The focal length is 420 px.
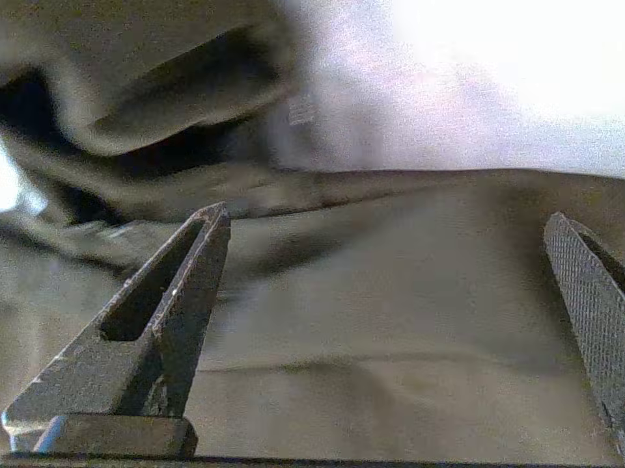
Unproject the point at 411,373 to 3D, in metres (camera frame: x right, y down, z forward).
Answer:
(0.044, 0.062, 0.183)

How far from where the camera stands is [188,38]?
0.158 metres

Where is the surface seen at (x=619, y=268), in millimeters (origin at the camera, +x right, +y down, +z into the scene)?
(67, 8, 84)

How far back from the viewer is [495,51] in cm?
17.2

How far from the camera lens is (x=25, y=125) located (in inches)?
6.63

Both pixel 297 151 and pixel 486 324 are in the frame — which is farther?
pixel 297 151

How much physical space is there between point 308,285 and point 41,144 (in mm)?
117

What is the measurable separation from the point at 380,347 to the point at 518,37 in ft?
0.454

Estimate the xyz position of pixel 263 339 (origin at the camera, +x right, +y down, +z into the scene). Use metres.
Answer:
(-0.021, 0.046, 0.188)

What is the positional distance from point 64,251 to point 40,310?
48mm

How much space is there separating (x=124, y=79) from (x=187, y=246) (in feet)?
0.236

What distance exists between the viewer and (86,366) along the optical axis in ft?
0.249

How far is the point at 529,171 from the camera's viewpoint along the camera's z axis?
16.8 centimetres

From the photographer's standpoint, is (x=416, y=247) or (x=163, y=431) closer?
(x=163, y=431)

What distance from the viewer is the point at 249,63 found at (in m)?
0.192

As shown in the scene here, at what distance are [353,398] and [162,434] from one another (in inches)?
5.58

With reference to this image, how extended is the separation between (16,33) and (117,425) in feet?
0.389

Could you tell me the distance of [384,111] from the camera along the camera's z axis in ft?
0.683

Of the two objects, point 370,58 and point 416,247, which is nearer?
point 416,247

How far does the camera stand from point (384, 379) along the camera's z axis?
0.190 m

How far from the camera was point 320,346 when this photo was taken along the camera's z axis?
0.174m

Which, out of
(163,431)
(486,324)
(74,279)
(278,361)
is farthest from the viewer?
(74,279)

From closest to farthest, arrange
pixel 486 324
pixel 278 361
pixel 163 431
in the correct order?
pixel 163 431
pixel 486 324
pixel 278 361
